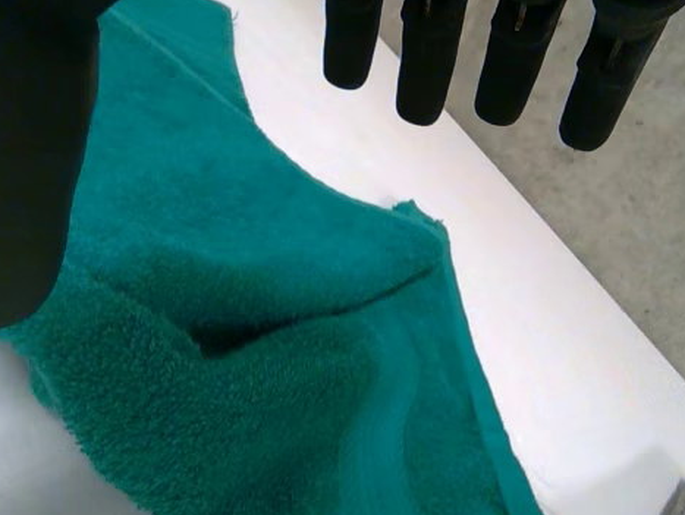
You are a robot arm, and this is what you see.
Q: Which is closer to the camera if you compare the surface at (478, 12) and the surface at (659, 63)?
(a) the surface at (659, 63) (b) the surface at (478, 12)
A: (a)
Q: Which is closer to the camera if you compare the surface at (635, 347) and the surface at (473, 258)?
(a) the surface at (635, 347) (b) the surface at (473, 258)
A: (b)
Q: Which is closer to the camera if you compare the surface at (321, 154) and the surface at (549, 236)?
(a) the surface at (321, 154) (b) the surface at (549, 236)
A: (a)
